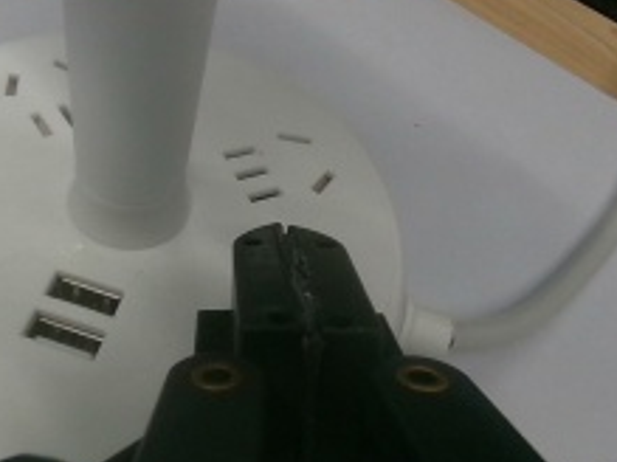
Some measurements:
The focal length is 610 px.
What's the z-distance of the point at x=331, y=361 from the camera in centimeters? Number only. 7.6
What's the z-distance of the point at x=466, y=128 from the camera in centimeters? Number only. 21.2
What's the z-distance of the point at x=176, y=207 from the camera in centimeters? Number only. 11.4
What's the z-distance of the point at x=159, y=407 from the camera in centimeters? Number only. 6.4
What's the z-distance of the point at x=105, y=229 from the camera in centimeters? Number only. 11.1
